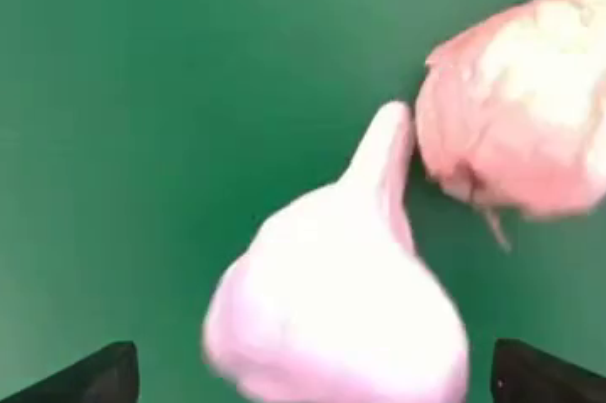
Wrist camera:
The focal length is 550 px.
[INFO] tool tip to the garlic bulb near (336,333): 1.0 centimeters
